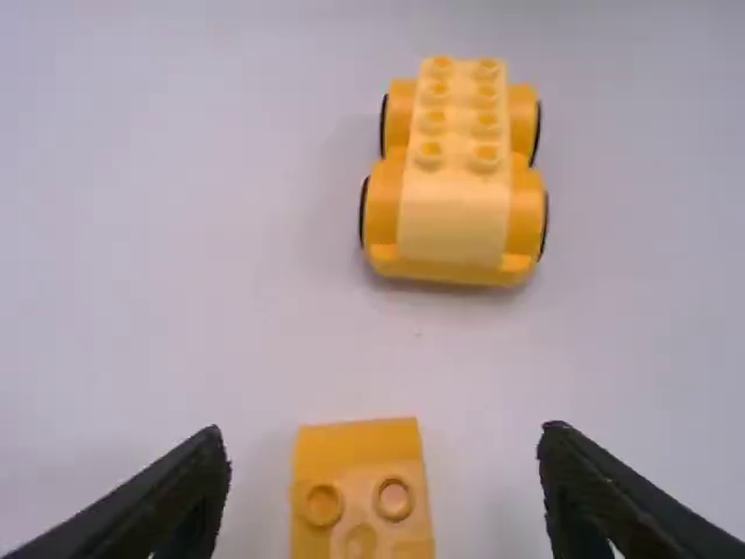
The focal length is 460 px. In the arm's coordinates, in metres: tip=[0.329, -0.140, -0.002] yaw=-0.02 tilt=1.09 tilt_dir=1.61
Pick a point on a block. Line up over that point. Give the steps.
Block: at (362, 502)
Spot straight below the gripper: (392, 468)
Gap right in the image ~ -0.007 m
Gap up in the image ~ -0.007 m
Image right, in the arm's axes = (cos(yaw), sin(yaw)) = (cos(-0.02), sin(-0.02)) = (1.000, -0.020)
Image up, in the arm's axes = (-sin(yaw), cos(yaw)) = (0.020, 1.000)
Move = gap right * image right + gap up * image up = -0.007 * (1.000, -0.020) + (-0.007) * (0.020, 1.000) = (-0.007, -0.007) m
New position = tip + move = (0.329, -0.140) + (-0.007, -0.007) = (0.322, -0.147) m
Length of the move = sqrt((-0.007)**2 + (-0.007)**2) = 0.010 m
Lined up already (within 0.02 m)? 0.010 < 0.02, so yes
